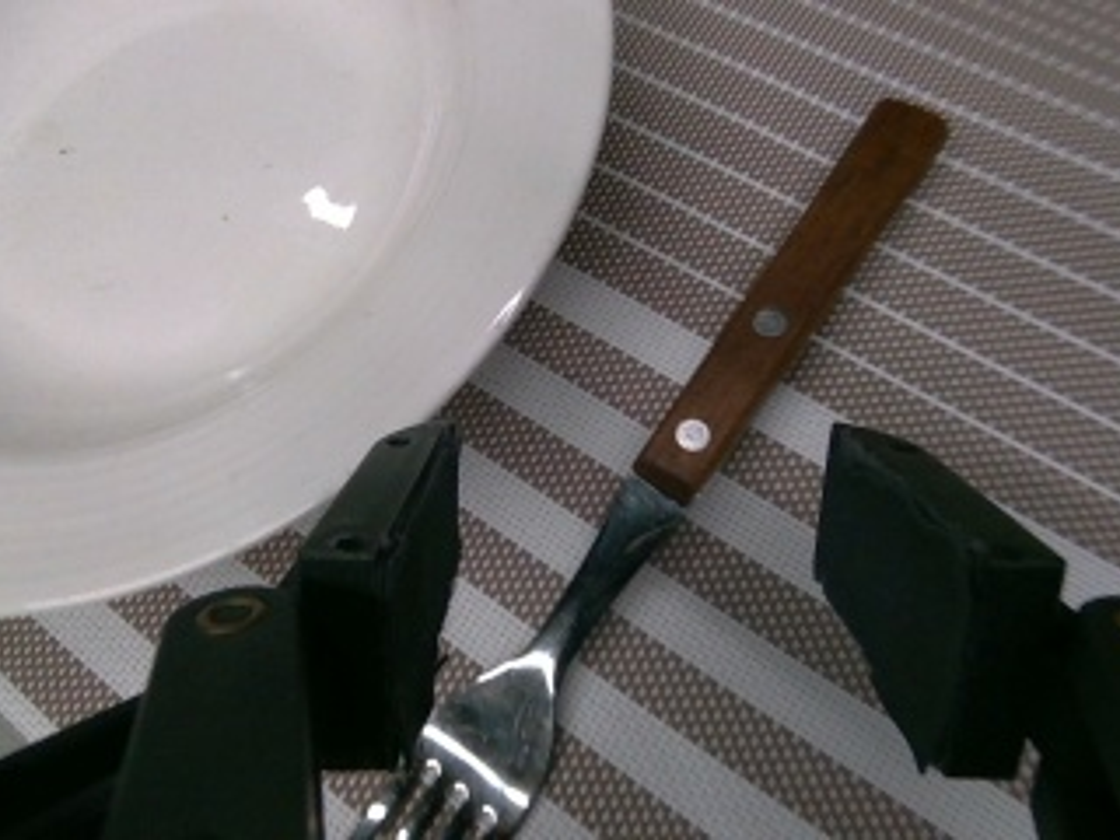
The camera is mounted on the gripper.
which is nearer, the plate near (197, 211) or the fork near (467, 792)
The fork.
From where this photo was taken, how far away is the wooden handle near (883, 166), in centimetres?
15.8 centimetres.
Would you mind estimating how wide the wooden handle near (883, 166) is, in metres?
0.015 metres.
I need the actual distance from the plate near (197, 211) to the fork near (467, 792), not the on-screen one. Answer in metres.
0.141 metres.
